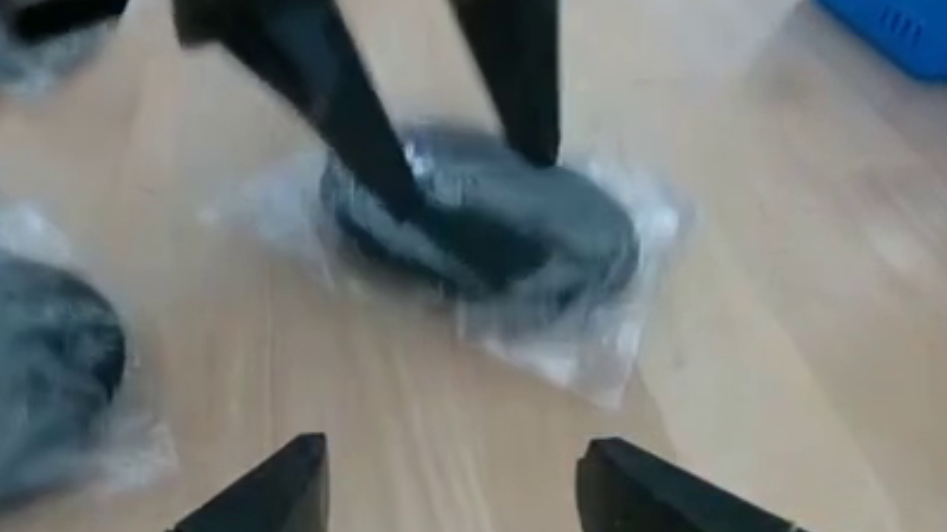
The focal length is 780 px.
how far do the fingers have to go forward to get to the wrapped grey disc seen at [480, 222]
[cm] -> 12.2 cm.
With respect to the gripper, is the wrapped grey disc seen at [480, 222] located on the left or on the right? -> Right.
